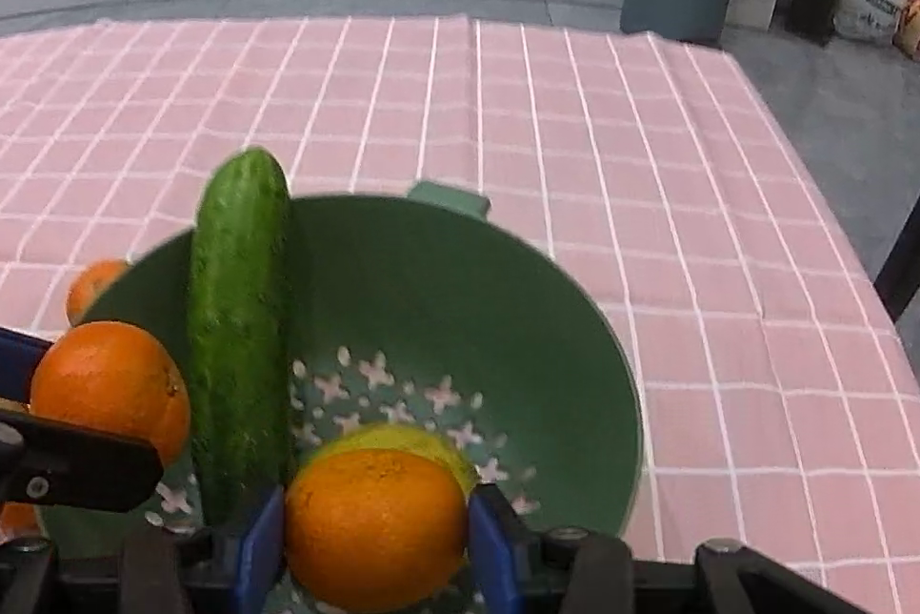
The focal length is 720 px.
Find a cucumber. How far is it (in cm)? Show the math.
Pixel: (242, 337)
Edge pixels: (188, 336), (287, 338)
Size in pixels = sqrt((287 - 188)**2 + (338 - 336)**2) = 99 px
True size ~ 3.4 cm
Distance from the camera = focal length * true size / size in pixels = 720 * 3.4 / 99 = 24.7 cm
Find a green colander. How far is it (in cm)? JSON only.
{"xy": [532, 356], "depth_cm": 26.7}
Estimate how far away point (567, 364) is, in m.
0.25
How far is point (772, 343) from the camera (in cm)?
32.6
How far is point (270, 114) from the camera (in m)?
0.47
